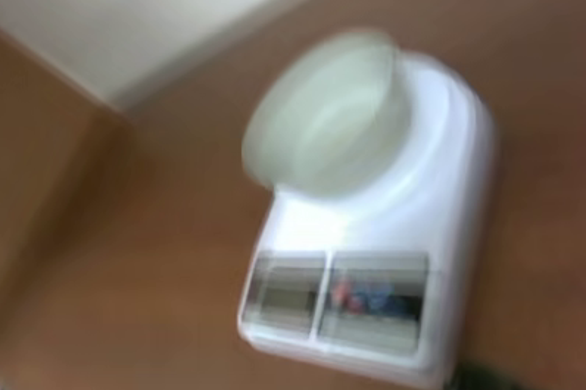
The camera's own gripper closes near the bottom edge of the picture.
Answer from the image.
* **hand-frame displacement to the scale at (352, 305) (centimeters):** 8 to the right; 11 down; 17 forward
